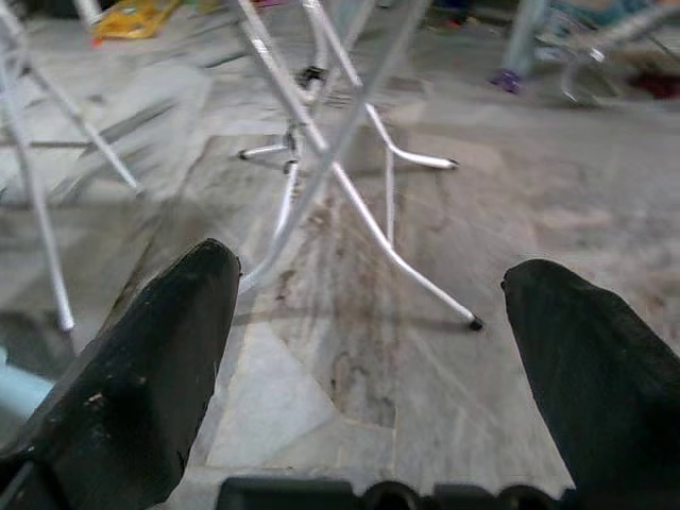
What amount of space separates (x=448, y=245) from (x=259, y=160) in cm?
57.9

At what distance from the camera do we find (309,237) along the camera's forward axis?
1.03 meters

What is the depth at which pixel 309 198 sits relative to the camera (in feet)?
2.29

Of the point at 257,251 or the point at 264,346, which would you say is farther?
the point at 257,251

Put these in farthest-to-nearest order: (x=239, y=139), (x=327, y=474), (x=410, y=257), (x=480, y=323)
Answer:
(x=239, y=139)
(x=410, y=257)
(x=480, y=323)
(x=327, y=474)

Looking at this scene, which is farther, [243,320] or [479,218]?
[479,218]

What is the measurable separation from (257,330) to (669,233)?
3.147 ft

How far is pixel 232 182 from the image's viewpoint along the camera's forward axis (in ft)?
3.83

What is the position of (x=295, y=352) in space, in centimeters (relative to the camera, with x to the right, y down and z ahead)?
(-8.4, 19.7, 84.5)

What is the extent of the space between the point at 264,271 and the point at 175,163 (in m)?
0.59

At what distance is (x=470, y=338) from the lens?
2.775 ft

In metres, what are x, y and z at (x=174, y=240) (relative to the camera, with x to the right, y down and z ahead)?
(-0.394, -0.025, 1.036)

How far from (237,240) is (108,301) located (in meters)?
0.30

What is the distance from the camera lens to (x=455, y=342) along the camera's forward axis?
2.765 feet

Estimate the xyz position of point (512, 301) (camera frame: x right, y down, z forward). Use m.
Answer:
(0.041, 0.012, 0.102)

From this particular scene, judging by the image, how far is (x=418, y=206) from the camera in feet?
3.55

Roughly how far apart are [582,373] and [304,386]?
2.522 ft

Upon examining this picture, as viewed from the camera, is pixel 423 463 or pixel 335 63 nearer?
pixel 423 463

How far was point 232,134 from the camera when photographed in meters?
1.31

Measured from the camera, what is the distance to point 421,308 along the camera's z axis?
0.89m

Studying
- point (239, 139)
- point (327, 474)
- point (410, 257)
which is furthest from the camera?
point (239, 139)

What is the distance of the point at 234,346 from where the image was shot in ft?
2.81

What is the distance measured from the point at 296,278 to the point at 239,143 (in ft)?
1.75
